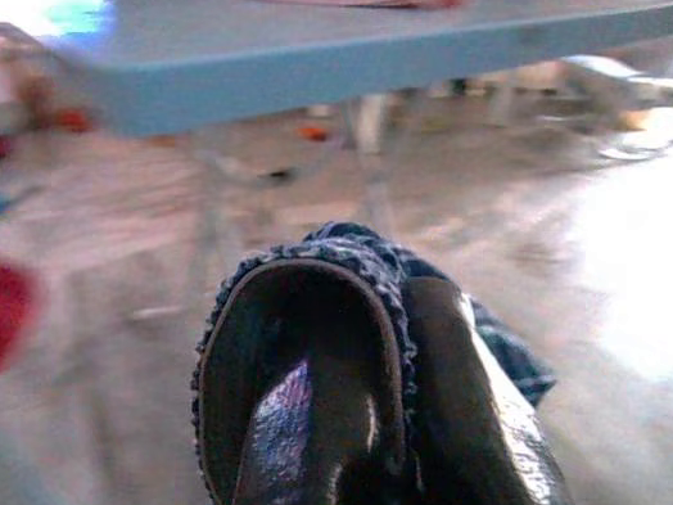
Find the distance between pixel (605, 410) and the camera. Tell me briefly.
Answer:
About 95.9 cm.
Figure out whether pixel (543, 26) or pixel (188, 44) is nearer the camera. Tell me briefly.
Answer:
Pixel (188, 44) is nearer the lens.
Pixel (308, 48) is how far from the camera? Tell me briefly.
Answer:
Estimated at 36.4 cm.
